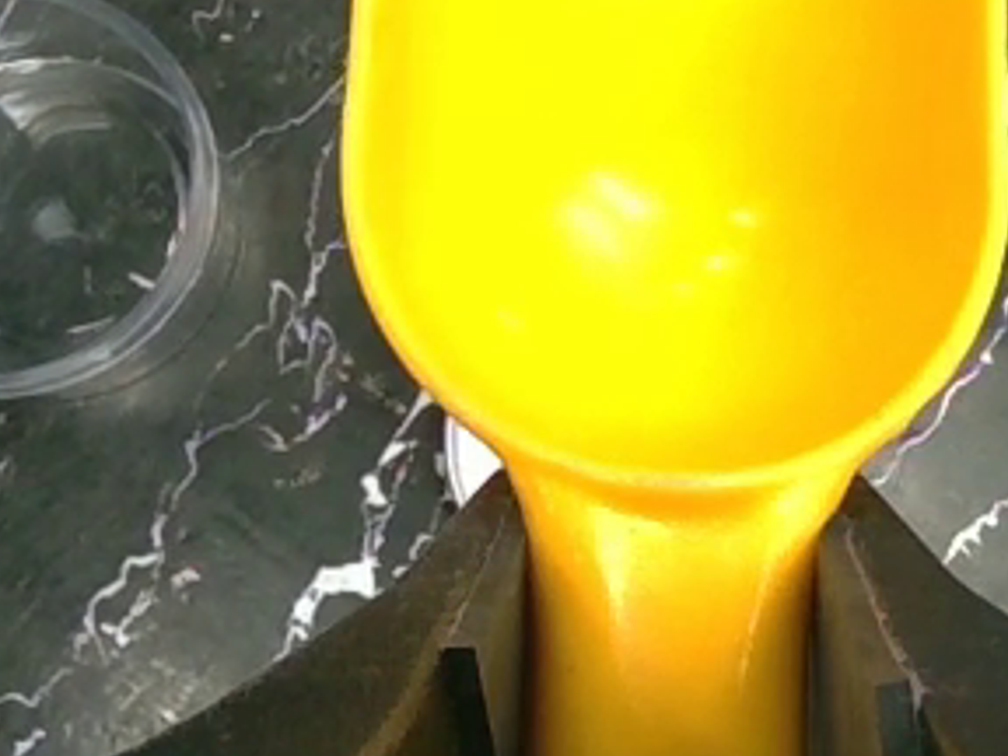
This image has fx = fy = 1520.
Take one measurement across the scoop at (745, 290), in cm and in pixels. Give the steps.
True size ≈ 5.3 cm
Endpoints: (365, 290), (988, 290)
Apparent size = 988 - 365 = 623 px
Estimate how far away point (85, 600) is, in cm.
33.8
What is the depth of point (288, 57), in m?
0.359
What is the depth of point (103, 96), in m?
0.350
